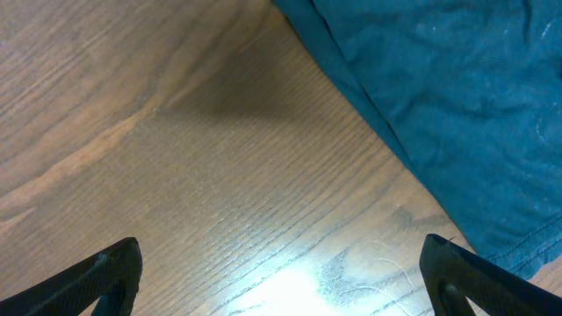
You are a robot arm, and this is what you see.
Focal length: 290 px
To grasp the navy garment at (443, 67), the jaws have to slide right.
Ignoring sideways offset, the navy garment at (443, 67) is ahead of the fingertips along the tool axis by 16.8 centimetres.
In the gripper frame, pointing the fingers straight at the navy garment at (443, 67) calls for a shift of 13.3 centimetres right and 4.2 centimetres up.
